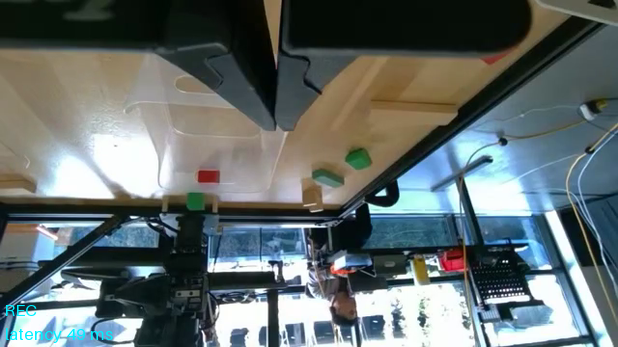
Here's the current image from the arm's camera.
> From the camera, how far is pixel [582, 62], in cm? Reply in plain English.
It's 166.0 centimetres away.
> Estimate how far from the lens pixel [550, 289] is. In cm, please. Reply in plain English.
The camera is 418.7 centimetres from pixel [550, 289].
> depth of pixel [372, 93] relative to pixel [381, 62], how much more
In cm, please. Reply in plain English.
Roughly 5.0 centimetres.
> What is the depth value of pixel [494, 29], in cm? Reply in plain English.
Roughly 3.6 centimetres from the viewpoint.
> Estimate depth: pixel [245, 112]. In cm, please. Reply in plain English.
Maybe 8.8 centimetres.
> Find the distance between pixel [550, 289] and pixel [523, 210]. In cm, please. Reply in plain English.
Looks like 112.0 centimetres.
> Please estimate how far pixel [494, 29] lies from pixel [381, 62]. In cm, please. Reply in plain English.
~31.9 centimetres
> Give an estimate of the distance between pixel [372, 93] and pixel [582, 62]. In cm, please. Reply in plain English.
Approximately 195.7 centimetres.
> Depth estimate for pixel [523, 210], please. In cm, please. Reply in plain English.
466.8 centimetres.
